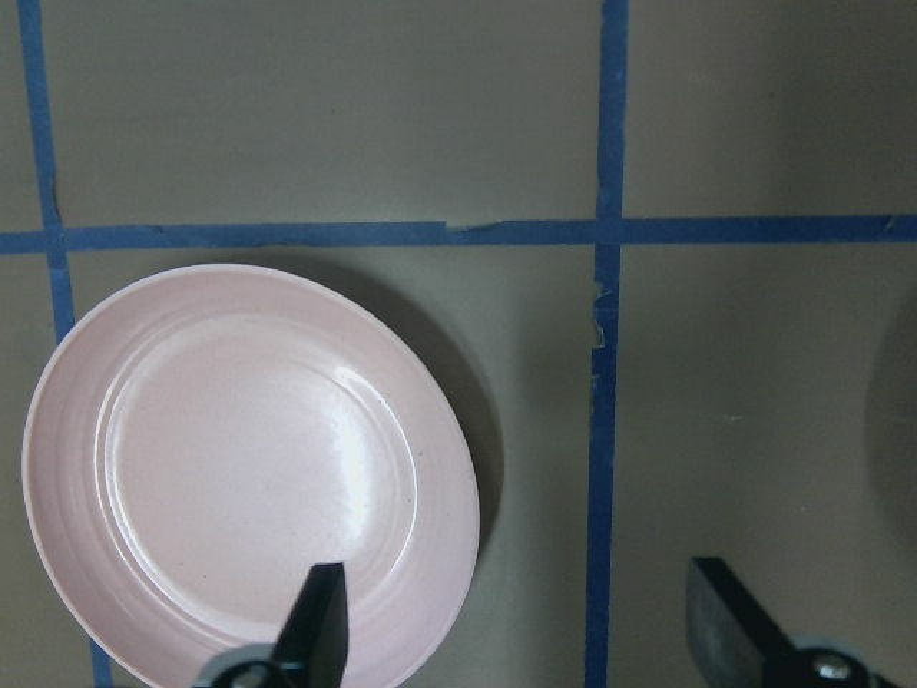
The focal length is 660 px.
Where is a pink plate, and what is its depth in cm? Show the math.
Location: (234, 430)
Edges: (23, 476), (473, 476)
Size in pixels = 473 - 23 = 450 px
Physical size ≈ 20.0 cm
Distance from the camera = focal length × physical size / size in pixels = 660 × 20.0 / 450 = 29.3 cm
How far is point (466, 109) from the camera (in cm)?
26.0
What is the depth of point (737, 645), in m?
0.122
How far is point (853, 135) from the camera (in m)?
0.241
